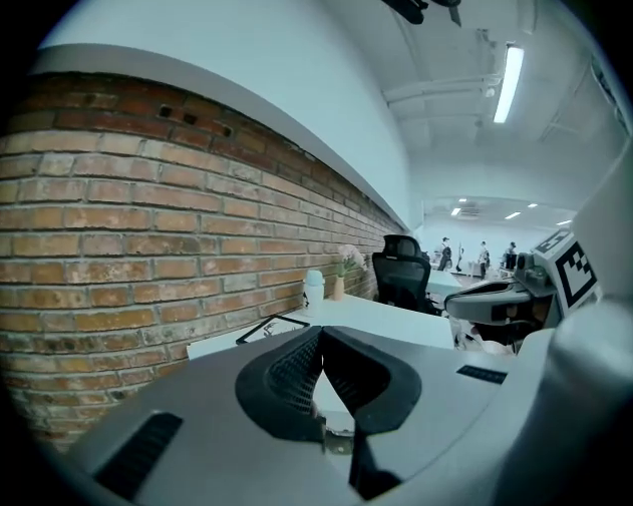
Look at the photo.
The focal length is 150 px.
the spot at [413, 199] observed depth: 244.6 cm
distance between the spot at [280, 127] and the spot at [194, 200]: 35.1 cm
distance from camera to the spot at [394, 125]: 144.8 cm
